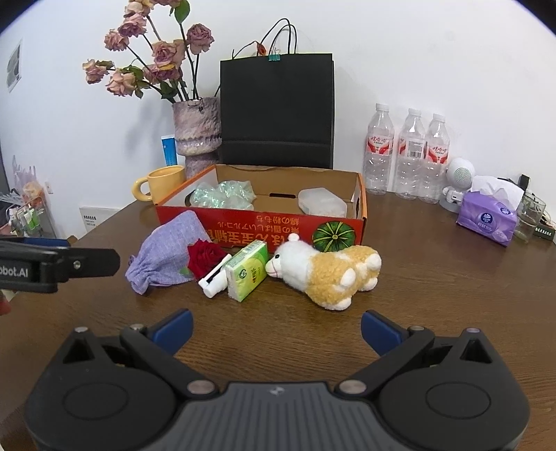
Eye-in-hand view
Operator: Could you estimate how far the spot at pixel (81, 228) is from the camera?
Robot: 1.16 m.
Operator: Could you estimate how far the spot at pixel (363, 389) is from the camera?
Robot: 0.06 m.
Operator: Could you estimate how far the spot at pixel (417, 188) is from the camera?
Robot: 0.56 m.
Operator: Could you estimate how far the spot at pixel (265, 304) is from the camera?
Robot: 0.30 m.
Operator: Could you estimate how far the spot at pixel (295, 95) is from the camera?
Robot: 0.47 m.
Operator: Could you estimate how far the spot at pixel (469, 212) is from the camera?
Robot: 0.43 m.
